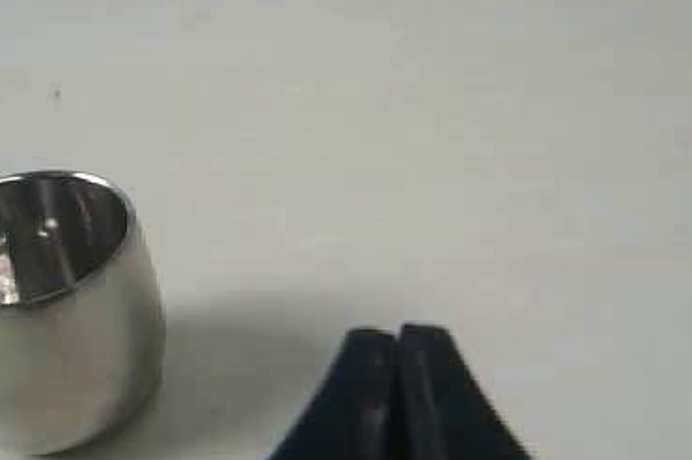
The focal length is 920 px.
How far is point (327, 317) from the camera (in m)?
0.37
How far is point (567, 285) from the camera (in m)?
0.39
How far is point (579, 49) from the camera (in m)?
0.57
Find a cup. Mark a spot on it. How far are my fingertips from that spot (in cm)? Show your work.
Where the fingertips would meet: pixel (397, 390), depth ≈ 12.0 cm
Cup: pixel (38, 311), depth ≈ 27.1 cm
Forward = object depth − fingertip depth = 27.1 − 12.0 = 15.1 cm
Right of the fingertips ≈ -10.6 cm
Down from the fingertips ≈ 1.6 cm
Distance = √(forward² + right² + down²) = √(15.1² + (-10.6)² + 1.6²) = 18.5 cm
